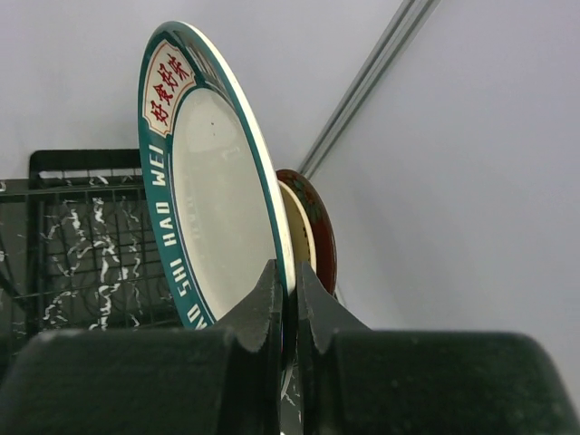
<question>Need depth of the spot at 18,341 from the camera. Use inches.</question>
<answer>17.9 inches.</answer>
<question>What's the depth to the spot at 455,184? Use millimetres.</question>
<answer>461 millimetres.</answer>
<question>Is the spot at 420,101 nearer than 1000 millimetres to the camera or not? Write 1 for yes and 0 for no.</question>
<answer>1</answer>
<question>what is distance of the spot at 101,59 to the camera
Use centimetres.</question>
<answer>42.5 centimetres.</answer>
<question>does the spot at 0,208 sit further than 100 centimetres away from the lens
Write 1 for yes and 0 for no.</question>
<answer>0</answer>
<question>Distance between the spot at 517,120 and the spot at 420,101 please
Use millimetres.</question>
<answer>143 millimetres.</answer>
